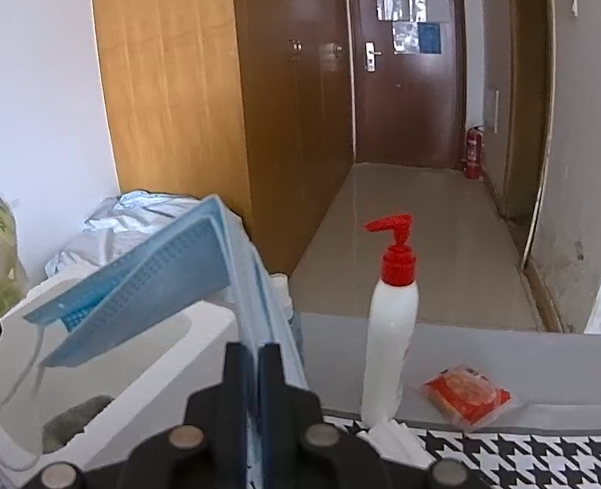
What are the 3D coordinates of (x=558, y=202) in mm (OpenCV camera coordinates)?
(1156, -184, 1581)

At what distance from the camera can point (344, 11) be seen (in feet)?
10.167

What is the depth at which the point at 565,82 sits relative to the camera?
141.0cm

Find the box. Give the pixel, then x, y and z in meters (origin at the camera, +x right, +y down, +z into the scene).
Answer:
(143, 383), at (-0.084, 0.076, 0.206)

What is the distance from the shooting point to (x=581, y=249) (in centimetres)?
131.2

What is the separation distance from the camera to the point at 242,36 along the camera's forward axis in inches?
48.89

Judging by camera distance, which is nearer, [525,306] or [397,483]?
[397,483]

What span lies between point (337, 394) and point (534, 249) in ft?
6.243

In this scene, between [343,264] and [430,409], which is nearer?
[430,409]

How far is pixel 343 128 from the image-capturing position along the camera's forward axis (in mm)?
3215

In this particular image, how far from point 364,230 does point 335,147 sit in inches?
28.32

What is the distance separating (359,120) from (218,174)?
2.505 metres

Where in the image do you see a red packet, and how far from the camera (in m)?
[467, 393], 0.362 m

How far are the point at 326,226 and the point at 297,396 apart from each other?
251.6 centimetres

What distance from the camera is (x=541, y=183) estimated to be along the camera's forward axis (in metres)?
1.791

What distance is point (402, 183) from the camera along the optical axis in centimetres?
331.1

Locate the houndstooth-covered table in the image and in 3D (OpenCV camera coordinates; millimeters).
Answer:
(555, 471), at (241, 203, 284)

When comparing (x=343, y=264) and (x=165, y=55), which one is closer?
(x=165, y=55)

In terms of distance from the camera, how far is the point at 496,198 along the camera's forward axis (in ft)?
9.181

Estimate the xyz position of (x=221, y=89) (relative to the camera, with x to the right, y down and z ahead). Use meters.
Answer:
(-0.256, -0.519, 1.300)
